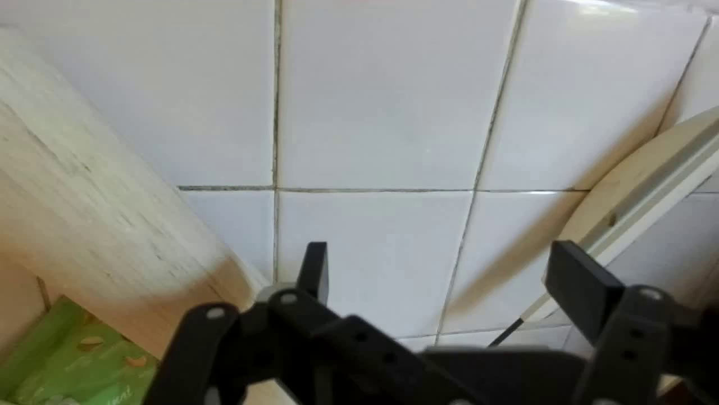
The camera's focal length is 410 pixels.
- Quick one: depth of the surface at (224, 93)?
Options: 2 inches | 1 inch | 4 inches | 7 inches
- 7 inches
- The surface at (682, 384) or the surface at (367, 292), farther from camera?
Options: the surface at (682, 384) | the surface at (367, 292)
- the surface at (682, 384)
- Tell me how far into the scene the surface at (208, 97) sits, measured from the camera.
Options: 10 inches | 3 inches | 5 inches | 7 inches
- 7 inches
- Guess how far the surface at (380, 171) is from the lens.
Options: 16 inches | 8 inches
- 8 inches
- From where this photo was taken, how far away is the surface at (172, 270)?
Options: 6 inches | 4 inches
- 6 inches
